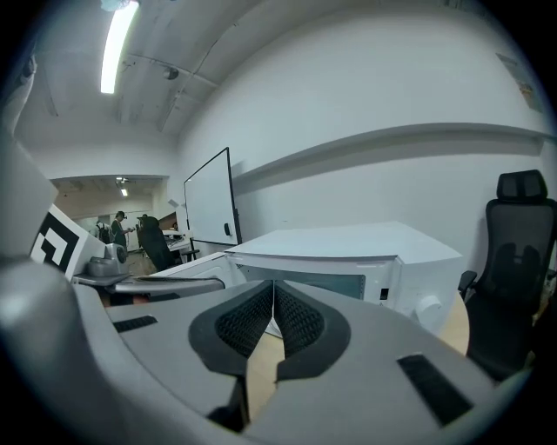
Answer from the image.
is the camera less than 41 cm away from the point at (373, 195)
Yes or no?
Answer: no
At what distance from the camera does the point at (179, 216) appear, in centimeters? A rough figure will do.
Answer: Somewhere near 239 cm.
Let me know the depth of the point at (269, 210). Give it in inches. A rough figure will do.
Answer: It's roughly 49 in from the lens.
